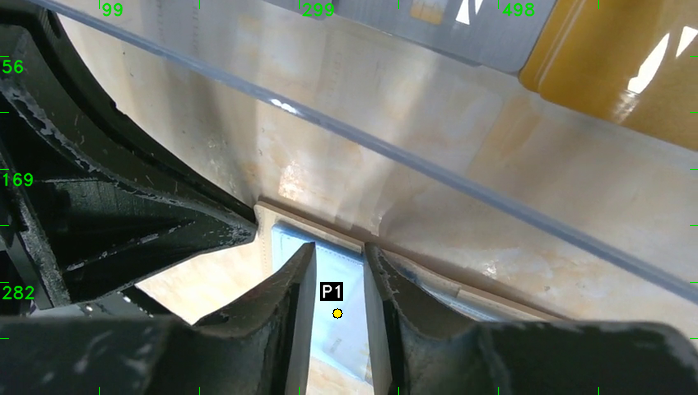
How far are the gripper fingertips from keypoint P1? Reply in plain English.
0.052 m from the fingertips.

